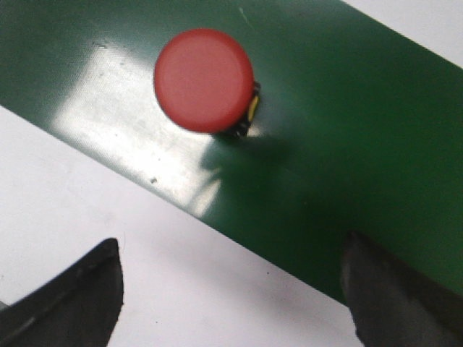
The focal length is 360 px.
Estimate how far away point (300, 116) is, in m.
0.200
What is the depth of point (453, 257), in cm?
20.1
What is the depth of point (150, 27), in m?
0.202
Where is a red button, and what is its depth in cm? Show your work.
Position in the image: (203, 69)
Endpoints: (204, 29), (204, 131)
Span in pixels = 131 − 29 = 102 px
Real span ≈ 2.8 cm
Depth = focal length × real span / span in pixels = 360 × 2.8 / 102 = 9.9 cm
